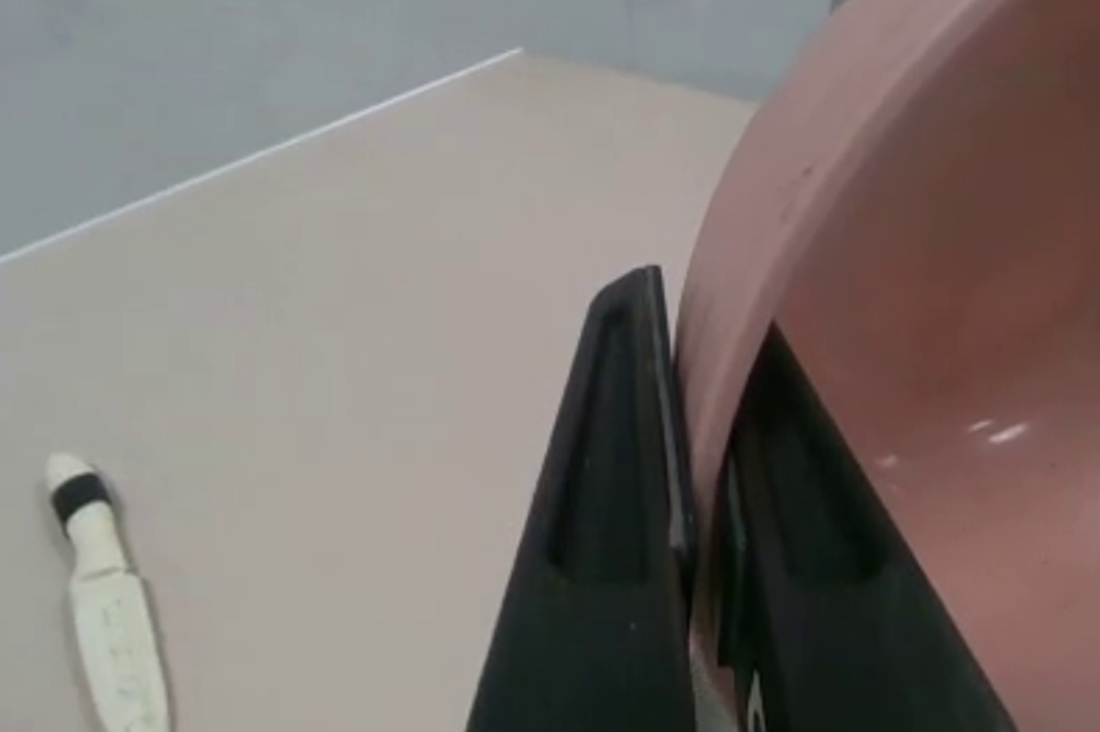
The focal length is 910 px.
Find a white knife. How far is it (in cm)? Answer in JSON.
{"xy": [107, 596], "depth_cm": 36.4}
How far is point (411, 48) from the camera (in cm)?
85.9
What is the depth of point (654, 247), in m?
0.608
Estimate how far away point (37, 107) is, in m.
0.647
